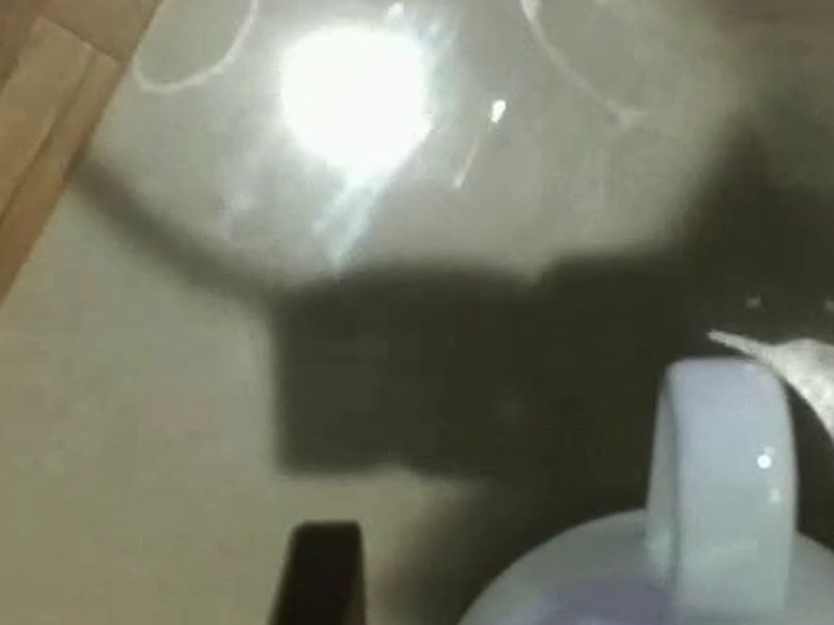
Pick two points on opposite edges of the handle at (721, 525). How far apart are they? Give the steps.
Actual size ≈ 3.0 cm
Endpoints: (721, 358), (721, 618)
Size in the image = 618 − 358 = 260 px
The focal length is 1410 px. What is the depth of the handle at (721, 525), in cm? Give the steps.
Depth = focal length × actual size ÷ size in the image = 1410 × 3.0 ÷ 260 = 16.3 cm
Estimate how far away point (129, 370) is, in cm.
21.1
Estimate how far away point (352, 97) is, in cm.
19.7
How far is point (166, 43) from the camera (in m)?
0.195
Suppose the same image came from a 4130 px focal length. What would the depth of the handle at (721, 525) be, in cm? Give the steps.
Depth = focal length × actual size ÷ size in the image = 4130 × 3.0 ÷ 260 = 47.7 cm
